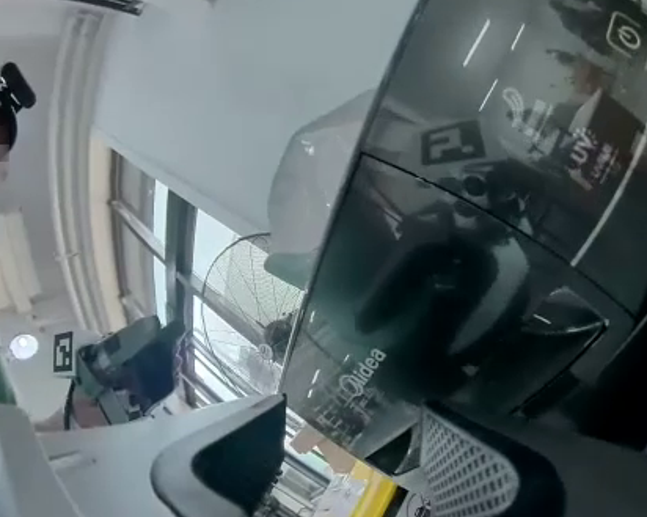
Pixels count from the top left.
Has the point at [318, 476] got more than 5.1 m of space between it and the camera? Answer in JSON. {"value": false}
What's the camera depth reading for the point at [184, 304] (m)? Roughly is fine. Answer in JSON. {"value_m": 2.2}
If I'm looking through this camera, how far away is the point at [371, 321] (m)? Roughly is fine. Answer in JSON. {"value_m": 0.1}
Check: the point at [321, 396] nearer than 0.3 m to camera? Answer in JSON. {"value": true}
